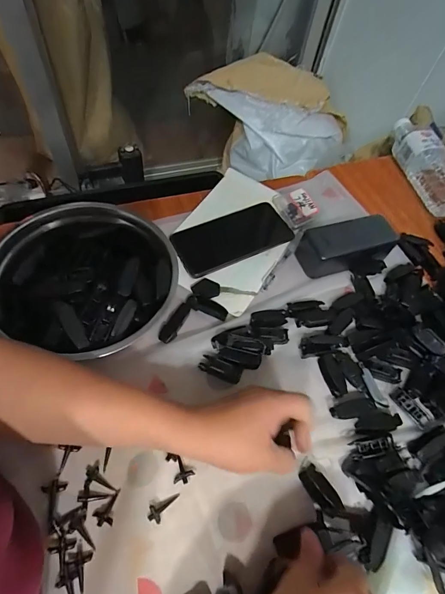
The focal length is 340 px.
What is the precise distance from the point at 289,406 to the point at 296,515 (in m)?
0.119

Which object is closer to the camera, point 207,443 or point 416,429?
point 207,443

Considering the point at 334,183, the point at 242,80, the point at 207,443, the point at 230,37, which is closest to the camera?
the point at 207,443

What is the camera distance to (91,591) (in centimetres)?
28.5

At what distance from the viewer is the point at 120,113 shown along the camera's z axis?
1.195 metres

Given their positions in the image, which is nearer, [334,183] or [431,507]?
[431,507]

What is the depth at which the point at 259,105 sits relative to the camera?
3.258 ft

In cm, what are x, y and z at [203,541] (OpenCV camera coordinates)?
(-1.7, 22.4, 31.2)

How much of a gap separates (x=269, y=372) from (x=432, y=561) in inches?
8.68

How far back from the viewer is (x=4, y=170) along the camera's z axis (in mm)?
1429

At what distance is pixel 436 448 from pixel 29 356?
404mm

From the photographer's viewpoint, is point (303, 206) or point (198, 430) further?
point (303, 206)

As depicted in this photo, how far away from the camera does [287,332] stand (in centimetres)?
42.1

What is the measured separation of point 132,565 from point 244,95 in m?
1.067

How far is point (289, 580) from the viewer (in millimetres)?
248

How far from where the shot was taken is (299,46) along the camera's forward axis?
3.403ft

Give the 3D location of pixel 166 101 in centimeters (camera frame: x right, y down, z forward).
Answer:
(-18.7, -65.8, 114.7)

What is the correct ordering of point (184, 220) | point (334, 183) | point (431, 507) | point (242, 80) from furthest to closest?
point (242, 80)
point (334, 183)
point (184, 220)
point (431, 507)

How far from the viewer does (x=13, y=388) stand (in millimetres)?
265

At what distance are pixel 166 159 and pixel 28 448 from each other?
4.439 feet

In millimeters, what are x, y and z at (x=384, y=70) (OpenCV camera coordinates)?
(545, -762, 1147)

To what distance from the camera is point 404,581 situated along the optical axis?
0.955 ft

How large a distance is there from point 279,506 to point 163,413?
0.157 meters
